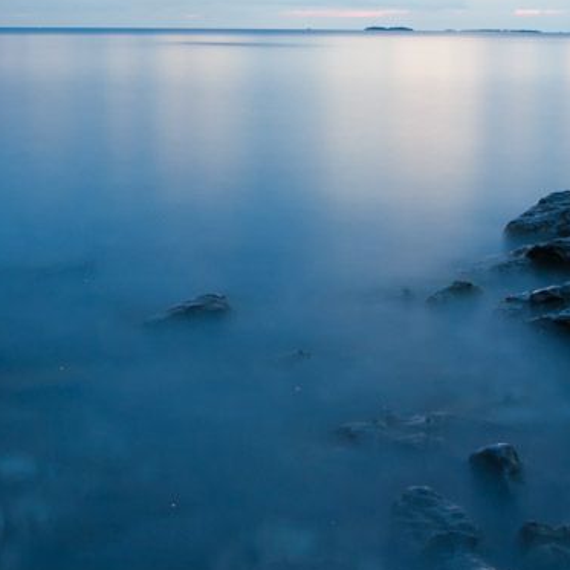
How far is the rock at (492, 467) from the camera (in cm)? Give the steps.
Edge pixels: (469, 463), (522, 463)
Real size ≈ 36.3 cm
Apparent size = 522 − 469 = 53 px
Focal length ≈ 970 px
Depth = focal length × real size / apparent size = 970 × 36.3 / 53 = 664.4 cm
